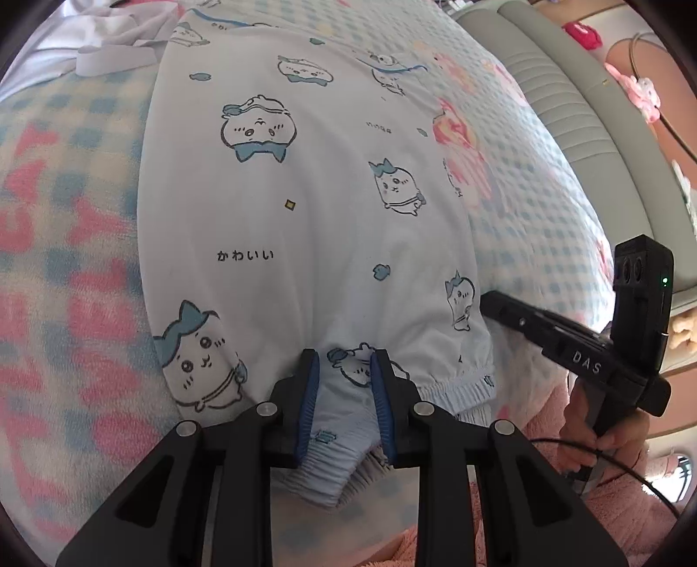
Check whether the distance from the camera to pixel (268, 418) exceeds 4cm.
=> yes
Pixel (353, 180) vs pixel (298, 328), which is nearer the lens?
=> pixel (298, 328)
Tell me how far it is between pixel (298, 328) and pixel (183, 162). Report lengths in centimeters.
=> 8.4cm
What's the distance from my viewpoint to pixel (295, 339) (centimeters)?
=> 10.6cm
Tell me the distance from the viewpoint to pixel (469, 207). Report lengths in centimeters.
=> 20.6cm
Depth of pixel (183, 162) from the viewer (centimeters)?
=> 8.6cm
What's the depth of pixel (152, 300) in this frame (centimeters)?
=> 7.2cm
